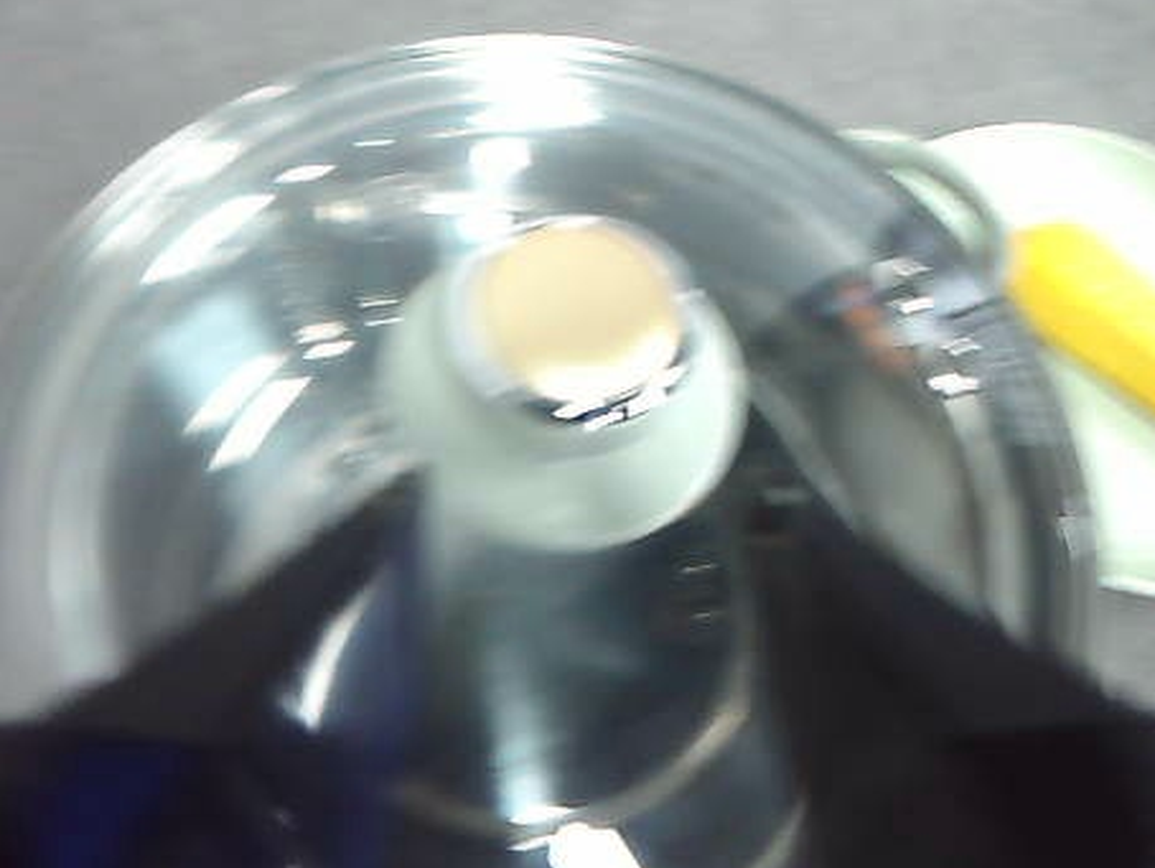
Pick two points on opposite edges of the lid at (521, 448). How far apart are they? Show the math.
Physical size ≈ 19.9 cm
Opposite edges: (472, 40), (566, 810)
Apparent size = √((566 − 472)² + (810 − 40)²) = 776 px
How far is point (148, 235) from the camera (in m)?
0.280
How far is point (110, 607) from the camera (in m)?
0.250
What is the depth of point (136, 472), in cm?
27.6
